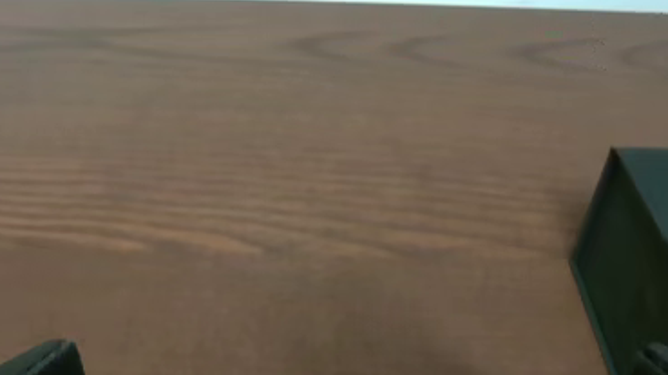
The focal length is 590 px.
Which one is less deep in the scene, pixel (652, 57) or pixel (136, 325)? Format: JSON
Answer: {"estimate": "pixel (136, 325)"}
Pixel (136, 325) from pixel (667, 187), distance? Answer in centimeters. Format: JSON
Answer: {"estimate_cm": 25.5}
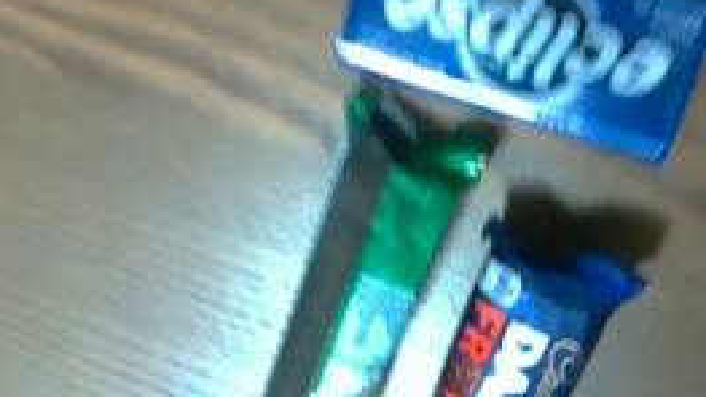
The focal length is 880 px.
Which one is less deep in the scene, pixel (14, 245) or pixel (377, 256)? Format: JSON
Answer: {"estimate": "pixel (377, 256)"}
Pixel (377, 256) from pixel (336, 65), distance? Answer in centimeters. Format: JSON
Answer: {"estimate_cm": 5.0}
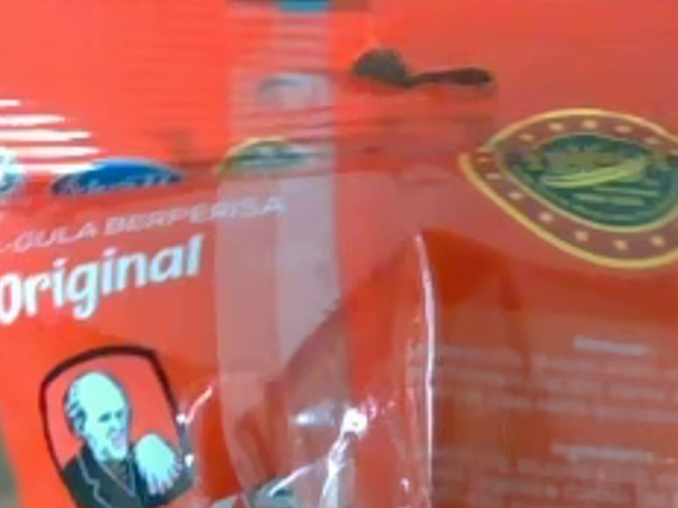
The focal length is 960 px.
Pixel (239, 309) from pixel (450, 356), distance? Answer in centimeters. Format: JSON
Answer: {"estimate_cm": 2.5}
